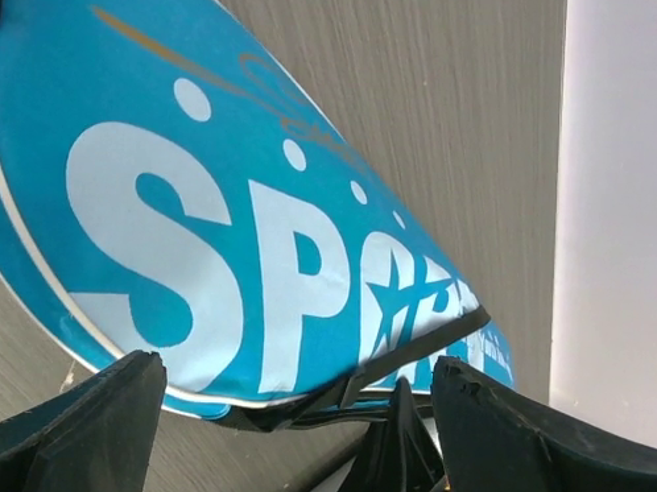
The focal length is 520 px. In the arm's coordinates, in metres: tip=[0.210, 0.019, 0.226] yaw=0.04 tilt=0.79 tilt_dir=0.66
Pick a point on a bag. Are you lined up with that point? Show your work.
Bag: pixel (148, 182)
Going straight down, the gripper lands at: (185, 292)
Gap right in the image ≈ 0.000 m
Gap up in the image ≈ 0.037 m
Image right, in the arm's axes = (cos(yaw), sin(yaw)) = (cos(0.04), sin(0.04)) = (0.999, 0.040)
Image up, in the arm's axes = (-sin(yaw), cos(yaw)) = (-0.040, 0.999)
Move = gap right × image right + gap up × image up = 0.000 × (0.999, 0.040) + 0.037 × (-0.040, 0.999) = (-0.001, 0.037) m
Target = tip + move = (0.210, 0.019) + (-0.001, 0.037) = (0.209, 0.056) m
Distance to move = √((-0.001)² + 0.037²) = 0.037 m
Lined up (within 0.02 m)? 0.037 ≥ 0.02, so no
